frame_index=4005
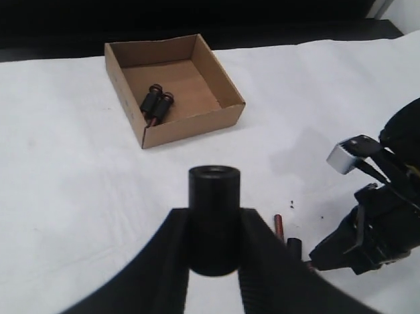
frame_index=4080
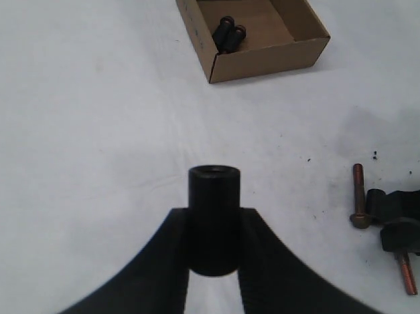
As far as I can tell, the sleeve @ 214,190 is 107mm from the camera.
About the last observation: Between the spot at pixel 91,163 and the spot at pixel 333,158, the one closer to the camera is the spot at pixel 91,163.
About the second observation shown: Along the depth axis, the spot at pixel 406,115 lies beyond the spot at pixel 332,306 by 355mm.
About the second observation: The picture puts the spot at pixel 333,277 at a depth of 312mm.
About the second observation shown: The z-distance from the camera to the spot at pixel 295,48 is 385mm.
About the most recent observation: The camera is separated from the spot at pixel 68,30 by 393mm.
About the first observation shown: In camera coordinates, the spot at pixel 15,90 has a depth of 424mm.
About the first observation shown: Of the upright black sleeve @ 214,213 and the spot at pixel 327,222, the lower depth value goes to the upright black sleeve @ 214,213.
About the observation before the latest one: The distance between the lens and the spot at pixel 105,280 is 338mm.
